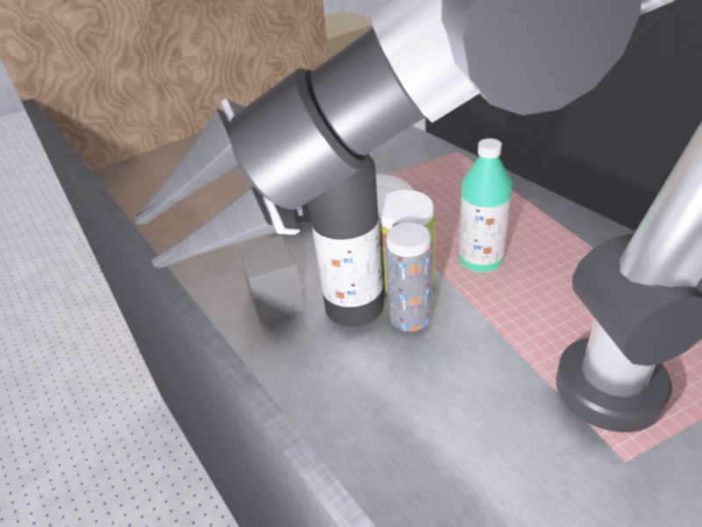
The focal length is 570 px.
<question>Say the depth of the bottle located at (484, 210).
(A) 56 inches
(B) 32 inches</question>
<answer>(B) 32 inches</answer>
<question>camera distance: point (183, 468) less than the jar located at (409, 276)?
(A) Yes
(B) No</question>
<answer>(B) No</answer>
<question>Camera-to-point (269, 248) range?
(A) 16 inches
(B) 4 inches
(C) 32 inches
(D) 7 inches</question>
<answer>(C) 32 inches</answer>
